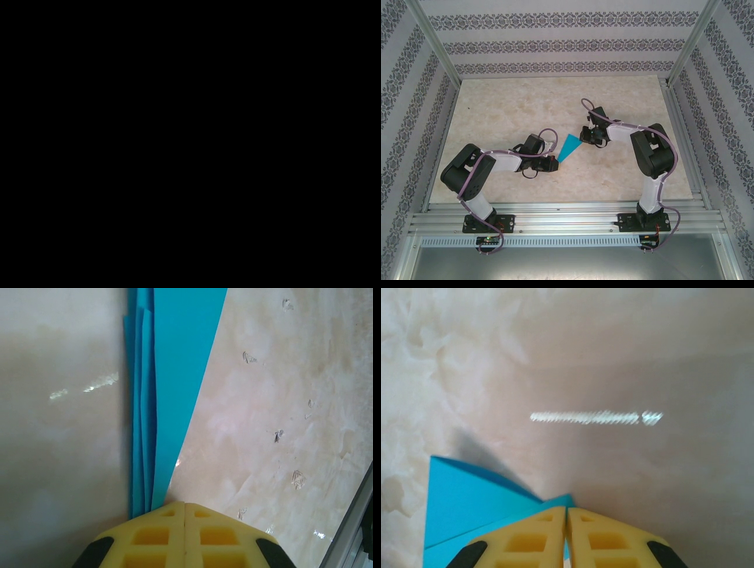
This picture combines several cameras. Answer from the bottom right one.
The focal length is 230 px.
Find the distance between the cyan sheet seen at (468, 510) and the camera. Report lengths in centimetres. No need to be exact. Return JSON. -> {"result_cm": 11}
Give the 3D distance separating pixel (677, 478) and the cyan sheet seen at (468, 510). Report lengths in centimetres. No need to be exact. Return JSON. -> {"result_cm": 9}
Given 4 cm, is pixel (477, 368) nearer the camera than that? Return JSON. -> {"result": false}
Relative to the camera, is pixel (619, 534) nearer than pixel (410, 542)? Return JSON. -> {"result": true}
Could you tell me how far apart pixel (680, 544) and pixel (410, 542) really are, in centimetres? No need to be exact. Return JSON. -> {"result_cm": 17}
